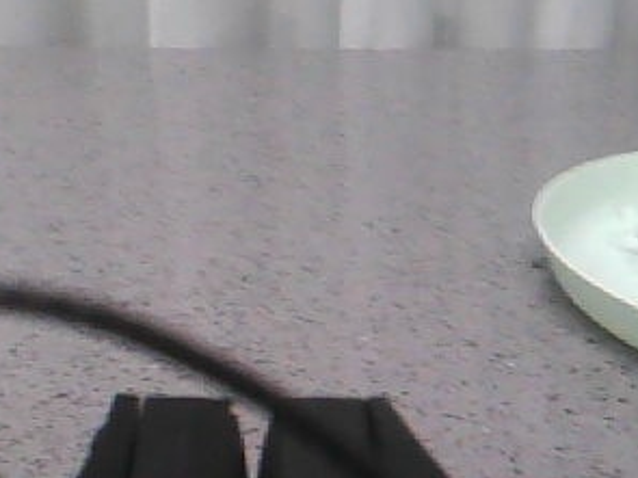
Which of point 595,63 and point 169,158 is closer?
point 169,158

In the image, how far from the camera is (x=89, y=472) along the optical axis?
0.320 feet

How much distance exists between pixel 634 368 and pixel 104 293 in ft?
0.566

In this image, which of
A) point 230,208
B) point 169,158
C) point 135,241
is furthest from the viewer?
point 169,158

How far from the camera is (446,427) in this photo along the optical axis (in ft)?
0.950

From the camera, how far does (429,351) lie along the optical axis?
0.328m

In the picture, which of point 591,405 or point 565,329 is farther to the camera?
point 565,329

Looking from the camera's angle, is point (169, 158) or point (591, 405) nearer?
point (591, 405)

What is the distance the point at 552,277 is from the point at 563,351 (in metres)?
0.054

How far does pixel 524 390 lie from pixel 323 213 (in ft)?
0.479

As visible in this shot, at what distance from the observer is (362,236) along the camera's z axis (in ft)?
1.340

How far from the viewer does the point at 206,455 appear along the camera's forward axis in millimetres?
103

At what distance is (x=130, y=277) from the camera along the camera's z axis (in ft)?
1.220

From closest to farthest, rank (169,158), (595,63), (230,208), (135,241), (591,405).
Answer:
(591,405)
(135,241)
(230,208)
(169,158)
(595,63)

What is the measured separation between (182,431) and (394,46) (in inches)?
24.48

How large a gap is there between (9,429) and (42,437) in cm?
1.0

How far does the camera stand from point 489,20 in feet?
2.390

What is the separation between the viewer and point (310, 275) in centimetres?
37.7

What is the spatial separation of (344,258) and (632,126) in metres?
0.225

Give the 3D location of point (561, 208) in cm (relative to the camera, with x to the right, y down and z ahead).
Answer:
(9.0, -1.1, 40.0)

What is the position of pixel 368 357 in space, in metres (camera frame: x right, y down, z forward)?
(0.015, 0.036, 0.323)

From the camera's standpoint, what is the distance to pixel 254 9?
71.9cm

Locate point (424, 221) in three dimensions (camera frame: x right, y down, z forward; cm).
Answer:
(4.2, -0.7, 42.6)
